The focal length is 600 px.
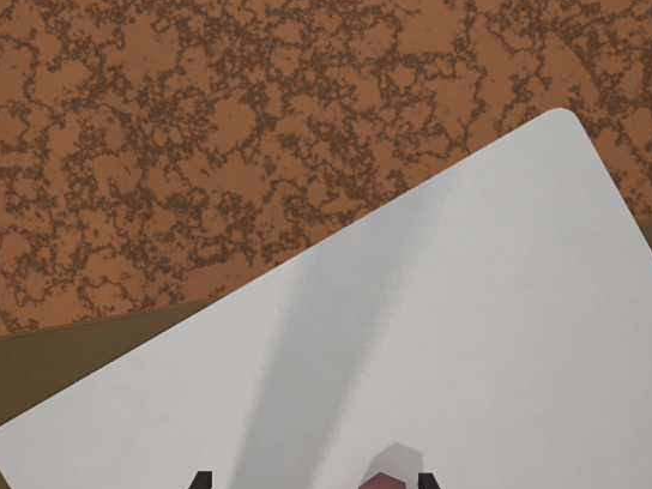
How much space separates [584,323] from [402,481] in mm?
192

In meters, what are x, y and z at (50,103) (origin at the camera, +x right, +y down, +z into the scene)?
(-0.651, -0.333, 1.409)

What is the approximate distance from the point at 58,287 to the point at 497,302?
125.6 cm

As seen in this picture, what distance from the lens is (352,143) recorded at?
4.499ft

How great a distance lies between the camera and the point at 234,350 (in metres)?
0.485

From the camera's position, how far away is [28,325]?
4.788ft

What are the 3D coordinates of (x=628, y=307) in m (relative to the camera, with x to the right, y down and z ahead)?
(0.233, 0.049, 0.461)

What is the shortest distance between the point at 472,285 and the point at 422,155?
0.932m

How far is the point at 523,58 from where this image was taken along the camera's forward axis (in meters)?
1.332

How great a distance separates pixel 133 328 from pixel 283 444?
15.5cm

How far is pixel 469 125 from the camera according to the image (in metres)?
1.351

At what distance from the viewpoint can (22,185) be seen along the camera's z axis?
143.1 cm

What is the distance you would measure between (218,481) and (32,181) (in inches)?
46.06

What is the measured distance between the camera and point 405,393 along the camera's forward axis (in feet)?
1.570

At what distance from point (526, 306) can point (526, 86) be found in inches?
39.41

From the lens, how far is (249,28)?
4.478 ft

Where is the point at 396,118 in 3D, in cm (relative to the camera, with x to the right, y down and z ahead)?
(16.0, -28.8, 136.0)

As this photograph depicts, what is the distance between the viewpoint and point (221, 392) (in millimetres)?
488
